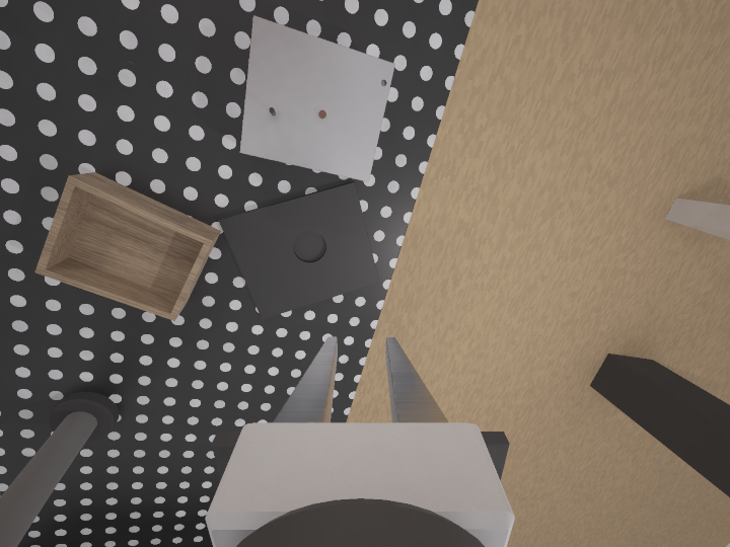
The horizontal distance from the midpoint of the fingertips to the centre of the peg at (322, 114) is 0.140 metres.
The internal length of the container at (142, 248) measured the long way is 0.147 metres.
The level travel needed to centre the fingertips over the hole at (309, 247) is 0.044 metres.
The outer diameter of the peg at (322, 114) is 0.009 metres.
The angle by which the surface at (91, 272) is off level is 89 deg.
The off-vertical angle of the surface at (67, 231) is 0 deg.
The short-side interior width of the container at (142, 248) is 0.115 metres.
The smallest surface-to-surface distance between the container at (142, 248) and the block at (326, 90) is 0.120 metres.
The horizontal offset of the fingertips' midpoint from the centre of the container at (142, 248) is 0.247 metres.
